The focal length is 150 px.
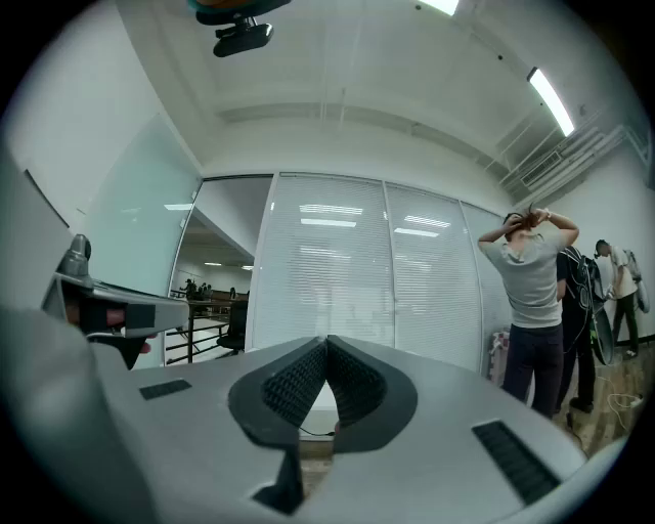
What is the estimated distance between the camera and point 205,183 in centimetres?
142.4

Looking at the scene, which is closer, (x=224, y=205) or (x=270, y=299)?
(x=270, y=299)

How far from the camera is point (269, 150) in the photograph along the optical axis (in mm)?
1537

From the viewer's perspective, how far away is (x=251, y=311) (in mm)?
1057

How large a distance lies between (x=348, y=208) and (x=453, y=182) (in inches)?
68.15

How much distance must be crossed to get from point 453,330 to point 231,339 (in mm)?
2882

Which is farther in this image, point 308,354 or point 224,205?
point 224,205

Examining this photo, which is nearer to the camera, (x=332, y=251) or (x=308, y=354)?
(x=308, y=354)

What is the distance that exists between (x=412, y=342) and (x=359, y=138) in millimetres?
2411

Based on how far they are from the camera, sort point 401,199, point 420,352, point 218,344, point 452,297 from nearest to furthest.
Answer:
point 420,352, point 452,297, point 401,199, point 218,344

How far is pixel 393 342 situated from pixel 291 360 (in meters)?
1.289

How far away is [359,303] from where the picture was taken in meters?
1.151

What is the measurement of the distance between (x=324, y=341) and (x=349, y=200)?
1.487m

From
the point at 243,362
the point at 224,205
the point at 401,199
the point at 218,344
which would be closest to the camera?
the point at 243,362

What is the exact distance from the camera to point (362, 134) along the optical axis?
1749 mm

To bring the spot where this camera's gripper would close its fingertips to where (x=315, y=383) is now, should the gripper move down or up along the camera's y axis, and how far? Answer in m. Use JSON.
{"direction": "down", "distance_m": 0.030}

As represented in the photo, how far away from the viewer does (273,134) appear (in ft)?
5.339

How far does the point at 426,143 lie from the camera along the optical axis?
1.866 meters

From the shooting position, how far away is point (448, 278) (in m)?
1.265

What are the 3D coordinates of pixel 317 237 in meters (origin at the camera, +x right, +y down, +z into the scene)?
(-0.072, -0.197, 1.280)

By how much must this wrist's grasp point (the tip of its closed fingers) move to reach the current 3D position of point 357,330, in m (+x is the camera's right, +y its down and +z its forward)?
(0.243, 0.466, 0.985)

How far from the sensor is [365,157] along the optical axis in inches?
63.38

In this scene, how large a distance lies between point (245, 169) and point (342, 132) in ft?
4.479

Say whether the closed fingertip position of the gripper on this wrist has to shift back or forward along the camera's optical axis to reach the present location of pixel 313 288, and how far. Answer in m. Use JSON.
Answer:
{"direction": "forward", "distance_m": 1.052}

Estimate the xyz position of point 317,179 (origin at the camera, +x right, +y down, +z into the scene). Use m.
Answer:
(-0.088, -0.839, 1.466)

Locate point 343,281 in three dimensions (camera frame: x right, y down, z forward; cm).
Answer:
(13.3, 16.1, 119.0)

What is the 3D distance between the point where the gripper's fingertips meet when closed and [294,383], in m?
0.041
